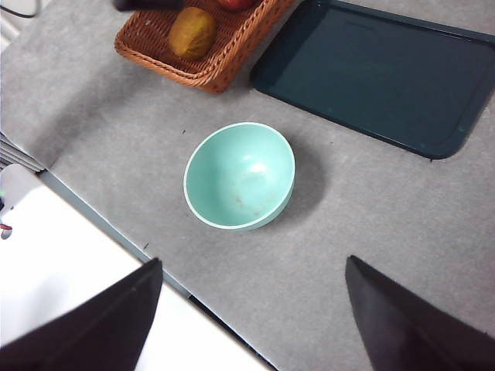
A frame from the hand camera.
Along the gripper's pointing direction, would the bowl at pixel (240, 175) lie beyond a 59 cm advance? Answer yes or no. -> no
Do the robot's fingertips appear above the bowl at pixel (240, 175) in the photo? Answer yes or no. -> no
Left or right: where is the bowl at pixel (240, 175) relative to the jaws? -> left
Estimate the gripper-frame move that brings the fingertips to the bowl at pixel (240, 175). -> left: 1.7 cm, down: 6.9 cm and forward: 28.8 cm
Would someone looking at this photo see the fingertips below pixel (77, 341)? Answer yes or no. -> no
